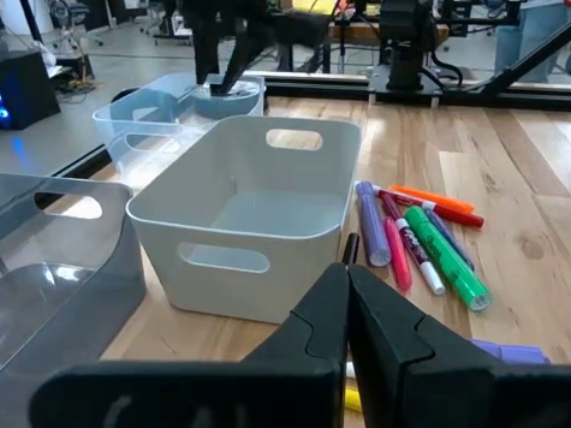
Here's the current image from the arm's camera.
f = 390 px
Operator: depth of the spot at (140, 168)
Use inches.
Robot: 18.2 in
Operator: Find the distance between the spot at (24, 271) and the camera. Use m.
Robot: 0.348 m
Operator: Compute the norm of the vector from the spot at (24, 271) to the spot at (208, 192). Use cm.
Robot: 16.8 cm
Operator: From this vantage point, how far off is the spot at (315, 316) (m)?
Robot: 0.072 m
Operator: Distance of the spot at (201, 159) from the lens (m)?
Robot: 0.373 m
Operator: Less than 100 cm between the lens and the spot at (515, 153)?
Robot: Yes
